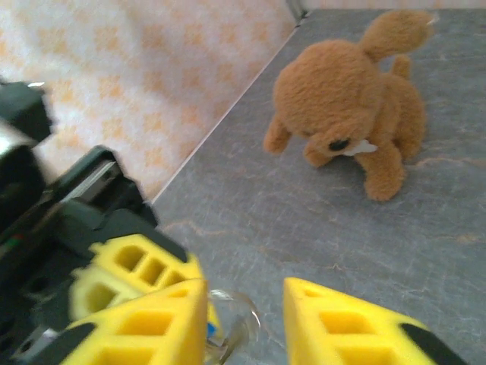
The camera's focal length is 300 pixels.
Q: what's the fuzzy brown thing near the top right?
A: It's a plush toy animal.
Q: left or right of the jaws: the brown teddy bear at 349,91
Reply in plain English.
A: Relative to the end effector, the brown teddy bear at 349,91 falls on the right.
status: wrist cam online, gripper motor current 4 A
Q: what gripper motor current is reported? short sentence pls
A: The reported gripper motor current is 4 A.
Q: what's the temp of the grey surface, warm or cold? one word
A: Unknown
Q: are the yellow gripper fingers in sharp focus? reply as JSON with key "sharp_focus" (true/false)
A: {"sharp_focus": false}
